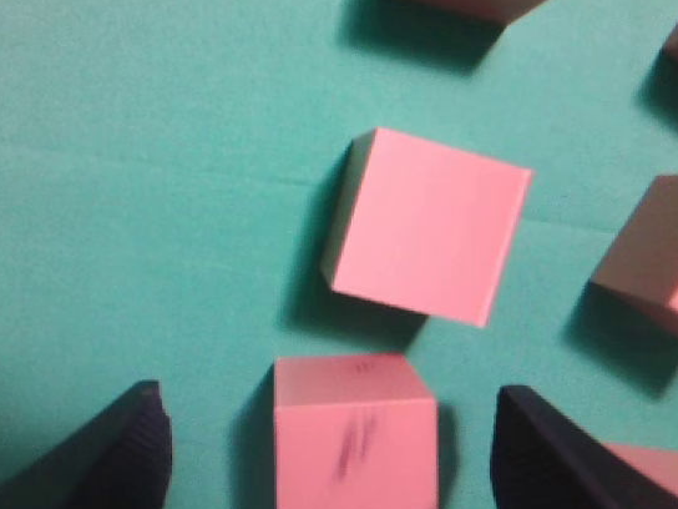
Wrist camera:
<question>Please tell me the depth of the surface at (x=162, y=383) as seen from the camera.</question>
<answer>Approx. 13.9 centimetres.</answer>
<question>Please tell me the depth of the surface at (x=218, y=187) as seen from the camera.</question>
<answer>Approx. 13.4 centimetres.</answer>
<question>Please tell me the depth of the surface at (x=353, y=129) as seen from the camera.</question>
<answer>Approx. 13.6 centimetres.</answer>
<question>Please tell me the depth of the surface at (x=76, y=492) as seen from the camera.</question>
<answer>Approx. 8.1 centimetres.</answer>
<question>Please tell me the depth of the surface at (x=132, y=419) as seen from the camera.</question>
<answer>Approx. 10.2 centimetres.</answer>
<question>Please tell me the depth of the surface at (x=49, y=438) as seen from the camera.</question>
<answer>Approx. 13.9 centimetres.</answer>
